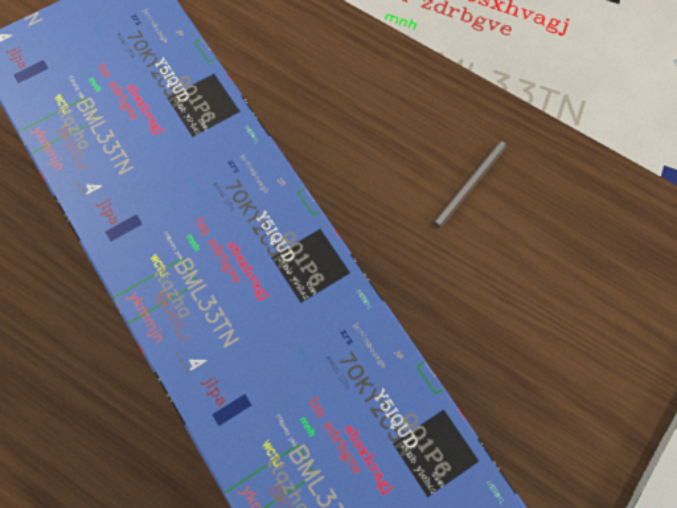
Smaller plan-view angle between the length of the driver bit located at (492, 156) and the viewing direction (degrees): 34 degrees
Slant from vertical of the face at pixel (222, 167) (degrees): 90 degrees
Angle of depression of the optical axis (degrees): 70 degrees
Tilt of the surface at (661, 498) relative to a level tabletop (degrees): 0 degrees
